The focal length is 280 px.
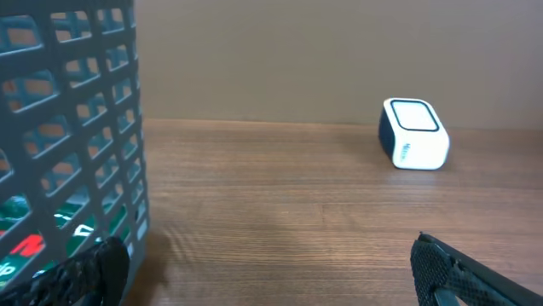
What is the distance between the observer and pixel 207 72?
58.0 centimetres

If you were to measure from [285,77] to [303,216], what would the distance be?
1.068 ft

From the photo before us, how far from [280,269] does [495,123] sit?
64.7 centimetres

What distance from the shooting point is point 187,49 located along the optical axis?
0.56 m

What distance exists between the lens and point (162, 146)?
523 mm

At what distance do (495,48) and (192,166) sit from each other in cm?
63.8

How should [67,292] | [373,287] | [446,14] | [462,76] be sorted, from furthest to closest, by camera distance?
[462,76]
[446,14]
[373,287]
[67,292]

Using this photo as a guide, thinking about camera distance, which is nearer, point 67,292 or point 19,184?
point 67,292

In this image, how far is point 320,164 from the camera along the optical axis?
0.48 meters

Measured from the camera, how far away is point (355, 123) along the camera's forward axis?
638 millimetres

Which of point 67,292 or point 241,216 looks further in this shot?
point 241,216

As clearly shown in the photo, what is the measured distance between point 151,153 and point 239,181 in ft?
0.61

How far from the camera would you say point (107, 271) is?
0.08 m

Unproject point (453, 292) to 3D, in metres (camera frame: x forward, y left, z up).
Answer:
(0.073, -0.048, -0.037)

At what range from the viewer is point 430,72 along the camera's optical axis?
22.76 inches

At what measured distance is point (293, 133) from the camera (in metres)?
0.58

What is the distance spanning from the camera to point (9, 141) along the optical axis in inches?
4.80

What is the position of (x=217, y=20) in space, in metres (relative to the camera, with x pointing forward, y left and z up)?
(0.530, 0.103, 0.254)

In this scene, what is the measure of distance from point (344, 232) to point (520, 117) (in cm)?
58.9

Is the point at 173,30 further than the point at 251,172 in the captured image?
Yes

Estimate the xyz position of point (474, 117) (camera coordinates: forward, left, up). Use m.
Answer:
(0.629, -0.467, 0.083)

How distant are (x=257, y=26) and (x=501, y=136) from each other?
0.58 meters

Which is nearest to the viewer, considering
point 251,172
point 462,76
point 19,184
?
point 19,184
